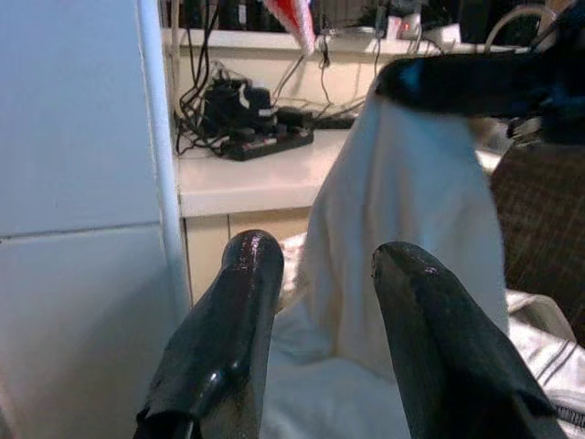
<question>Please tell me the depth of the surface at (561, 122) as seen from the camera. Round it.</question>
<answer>Roughly 6 inches.</answer>
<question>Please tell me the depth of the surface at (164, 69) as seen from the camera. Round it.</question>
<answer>Roughly 9 inches.</answer>
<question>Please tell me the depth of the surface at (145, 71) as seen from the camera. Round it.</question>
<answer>Roughly 9 inches.</answer>
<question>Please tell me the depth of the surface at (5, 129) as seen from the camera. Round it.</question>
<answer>Roughly 8 inches.</answer>
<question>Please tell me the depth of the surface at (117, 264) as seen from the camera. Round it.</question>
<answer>Roughly 10 inches.</answer>
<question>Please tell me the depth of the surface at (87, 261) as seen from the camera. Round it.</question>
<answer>Roughly 10 inches.</answer>
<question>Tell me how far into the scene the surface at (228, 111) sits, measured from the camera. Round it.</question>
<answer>Roughly 33 inches.</answer>
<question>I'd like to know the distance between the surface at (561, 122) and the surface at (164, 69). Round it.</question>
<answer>Roughly 8 inches.</answer>
